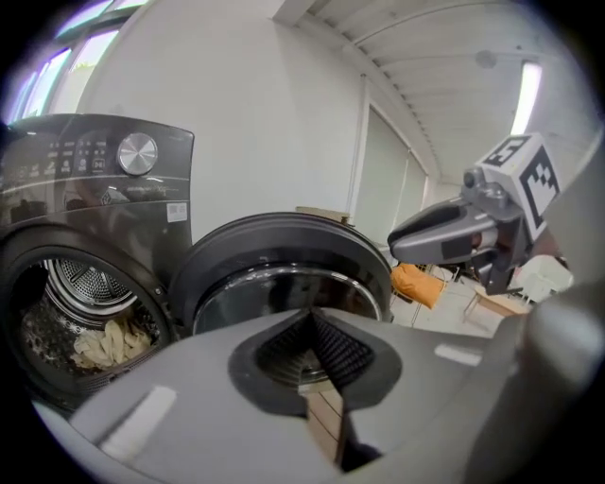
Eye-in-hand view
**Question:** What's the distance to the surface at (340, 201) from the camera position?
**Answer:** The estimated depth of the surface at (340, 201) from the camera is 1.337 metres.

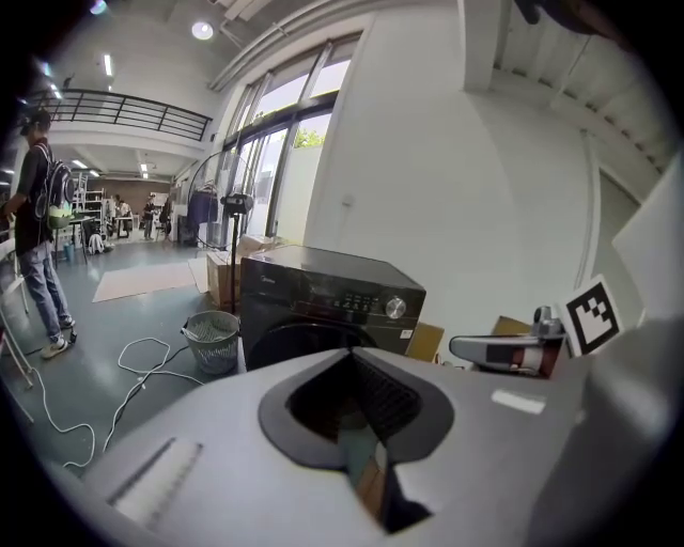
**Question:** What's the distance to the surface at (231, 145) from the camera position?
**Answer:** The estimated depth of the surface at (231, 145) from the camera is 2.446 metres.

